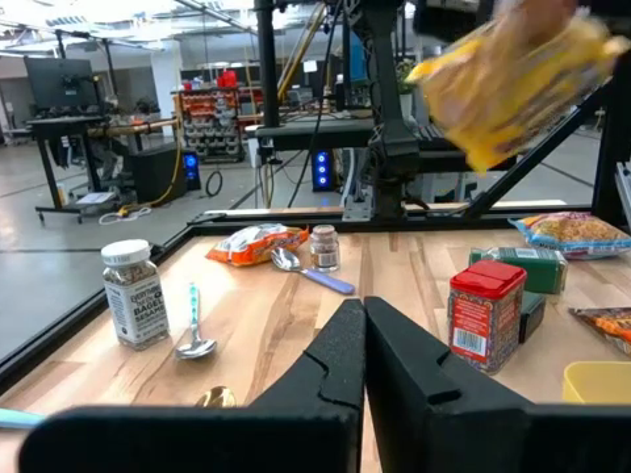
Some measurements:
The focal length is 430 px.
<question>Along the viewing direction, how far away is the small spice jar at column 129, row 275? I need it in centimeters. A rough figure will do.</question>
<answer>It's about 43 cm away.</answer>
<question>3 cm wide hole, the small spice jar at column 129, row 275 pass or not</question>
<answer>no</answer>
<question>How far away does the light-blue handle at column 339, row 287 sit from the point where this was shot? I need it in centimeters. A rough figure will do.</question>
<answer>55 cm.</answer>
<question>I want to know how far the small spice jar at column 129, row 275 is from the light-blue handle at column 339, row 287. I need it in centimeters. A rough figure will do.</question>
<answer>Somewhere around 25 cm.</answer>
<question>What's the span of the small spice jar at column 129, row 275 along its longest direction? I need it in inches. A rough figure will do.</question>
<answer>close to 4 in</answer>
